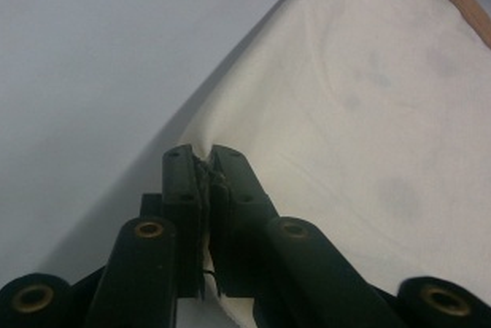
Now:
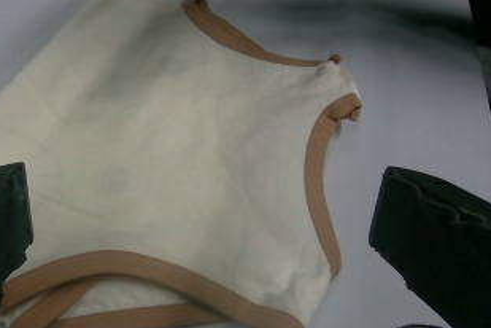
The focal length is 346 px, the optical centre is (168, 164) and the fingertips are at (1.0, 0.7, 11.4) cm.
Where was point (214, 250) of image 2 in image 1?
out of view
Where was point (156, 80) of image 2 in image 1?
[425, 77]
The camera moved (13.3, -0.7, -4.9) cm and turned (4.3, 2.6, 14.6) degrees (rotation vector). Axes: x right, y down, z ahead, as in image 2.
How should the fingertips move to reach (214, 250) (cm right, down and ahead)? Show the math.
In image 1: out of view, so can't triangulate
Depth by eye ≈ 18.5 cm
Right of the camera = (x − centre x) × depth / focal length = (214 − 168) × 18.5 / 346 = 2.5 cm
Down from the camera = (y − centre y) × depth / focal length = (250 − 164) × 18.5 / 346 = 4.6 cm
Offset = (right, down, depth) − fingertips = (2.5, 4.6, 18.5) − (1.0, 0.7, 11.4) = (1.5, 3.9, 7.1) cm
Between the fingers? no
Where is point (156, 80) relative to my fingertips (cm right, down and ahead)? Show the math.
In image 1: (425, 77)
Lens distortion: small
Without the rotation = (425, 77) rotated by (-4.3, -2.6, -14.6) degrees = (371, 50)
Parallax in x = 371 − 156 = 215 px
Pixels from centre = 371 − 168 = 203 px
Depth = (focal length × move right − pixels from centre × move ahead) / parallax = (346 × 13.3 − 203 × (-4.9)) / 215 = (4601.8 − (-994.7)) / 215 = 5596.5 / 215 = 26.0 cm
Right of the camera = (x − centre x) × depth / focal length = (156 − 168) × 26.0 / 346 = -0.9 cm
Down from the camera = (y − centre y) × depth / focal length = (80 − 164) × 26.0 / 346 = -6.3 cm
Offset = (right, down, depth) − fingertips = (-0.9, -6.3, 26.0) − (1.0, 0.7, 11.4) = (-1.9, -7.0, 14.6) cm
Between the fingers? no
